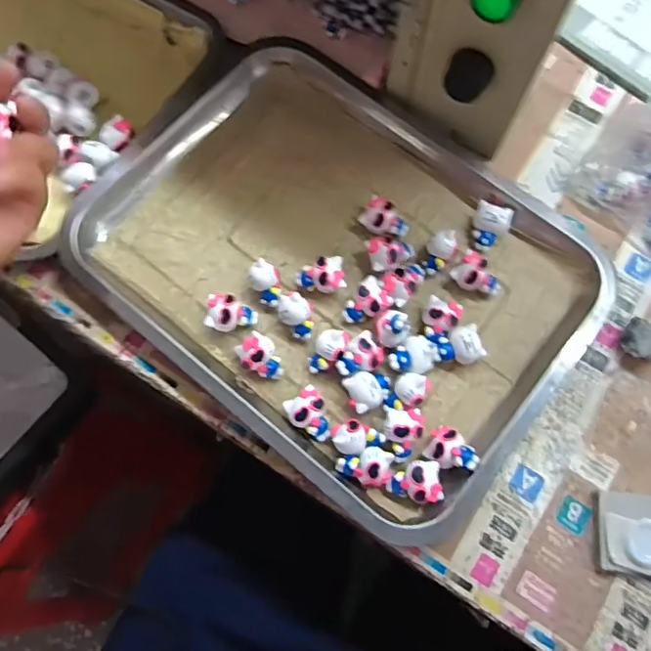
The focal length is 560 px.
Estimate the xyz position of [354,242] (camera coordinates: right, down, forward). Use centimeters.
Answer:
(2.2, -6.4, 43.3)

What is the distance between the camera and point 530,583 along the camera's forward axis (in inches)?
14.35

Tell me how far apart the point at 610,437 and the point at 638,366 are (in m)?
0.058

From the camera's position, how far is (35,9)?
488 millimetres

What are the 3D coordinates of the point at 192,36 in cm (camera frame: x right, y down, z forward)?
(-11.3, -24.5, 47.7)

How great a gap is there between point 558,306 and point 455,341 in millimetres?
87

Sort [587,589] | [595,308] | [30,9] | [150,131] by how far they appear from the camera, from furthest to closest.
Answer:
1. [30,9]
2. [150,131]
3. [595,308]
4. [587,589]

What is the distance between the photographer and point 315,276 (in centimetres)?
40.4

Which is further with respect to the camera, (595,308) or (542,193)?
(542,193)

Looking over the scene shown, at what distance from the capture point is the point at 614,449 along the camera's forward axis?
391 mm

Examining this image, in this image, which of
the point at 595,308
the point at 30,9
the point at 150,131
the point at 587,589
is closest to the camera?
the point at 587,589

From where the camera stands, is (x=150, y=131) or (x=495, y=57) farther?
(x=150, y=131)

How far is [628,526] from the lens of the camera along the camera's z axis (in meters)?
0.364

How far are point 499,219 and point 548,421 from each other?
0.152 m

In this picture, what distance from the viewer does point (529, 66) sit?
0.363 metres

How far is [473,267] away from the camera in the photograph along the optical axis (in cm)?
40.7

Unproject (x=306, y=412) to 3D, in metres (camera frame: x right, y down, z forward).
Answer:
(-0.013, 0.058, 0.372)

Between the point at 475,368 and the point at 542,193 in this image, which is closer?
the point at 475,368

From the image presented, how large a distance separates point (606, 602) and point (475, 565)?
8.6 centimetres

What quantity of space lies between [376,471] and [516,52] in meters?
0.284

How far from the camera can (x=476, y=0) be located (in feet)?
1.073

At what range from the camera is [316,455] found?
0.378 metres

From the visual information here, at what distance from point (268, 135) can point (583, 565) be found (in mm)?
388
